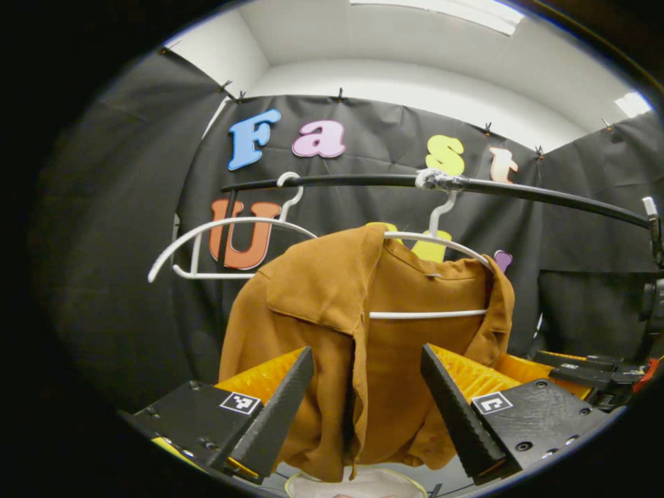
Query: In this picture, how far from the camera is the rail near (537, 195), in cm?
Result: 13.9 cm
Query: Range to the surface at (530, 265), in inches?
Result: 24.3 in
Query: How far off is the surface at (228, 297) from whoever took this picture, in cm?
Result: 68.8 cm
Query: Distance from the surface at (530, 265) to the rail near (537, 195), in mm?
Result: 775 mm
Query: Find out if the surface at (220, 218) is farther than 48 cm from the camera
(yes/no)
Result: yes
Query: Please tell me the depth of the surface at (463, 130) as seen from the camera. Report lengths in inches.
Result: 27.2 in
